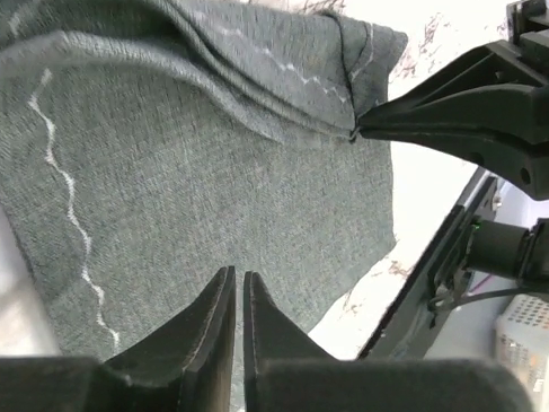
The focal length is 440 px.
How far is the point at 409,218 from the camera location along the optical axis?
407mm

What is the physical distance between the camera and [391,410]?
0.031m

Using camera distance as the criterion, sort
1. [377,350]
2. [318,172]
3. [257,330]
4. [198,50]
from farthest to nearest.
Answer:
[377,350] > [318,172] > [198,50] > [257,330]

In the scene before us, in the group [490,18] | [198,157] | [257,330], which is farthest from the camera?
[490,18]

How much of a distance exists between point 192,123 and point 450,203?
1.235ft

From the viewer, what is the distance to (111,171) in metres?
0.166

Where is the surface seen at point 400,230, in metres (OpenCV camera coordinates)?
(0.112, 0.022, 0.397)

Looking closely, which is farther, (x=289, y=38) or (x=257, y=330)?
(x=289, y=38)

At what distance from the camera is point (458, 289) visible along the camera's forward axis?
531 mm

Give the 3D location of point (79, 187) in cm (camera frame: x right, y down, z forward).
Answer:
(-7.1, -0.7, 15.8)

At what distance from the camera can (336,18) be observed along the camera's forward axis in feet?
0.797

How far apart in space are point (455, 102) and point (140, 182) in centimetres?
15.5

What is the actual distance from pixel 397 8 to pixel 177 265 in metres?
0.240

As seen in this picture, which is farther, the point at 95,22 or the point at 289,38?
the point at 289,38

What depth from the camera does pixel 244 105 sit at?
8.13 inches

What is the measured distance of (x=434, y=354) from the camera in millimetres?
557

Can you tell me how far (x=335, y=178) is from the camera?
0.281 m

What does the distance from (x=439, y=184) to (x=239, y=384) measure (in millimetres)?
443

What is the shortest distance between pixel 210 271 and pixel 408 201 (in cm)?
24.2

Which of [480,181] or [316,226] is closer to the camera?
[316,226]

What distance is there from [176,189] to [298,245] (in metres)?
0.099

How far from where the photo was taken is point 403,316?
44.8cm

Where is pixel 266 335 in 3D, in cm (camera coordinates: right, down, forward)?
(-0.2, 2.6, 8.8)
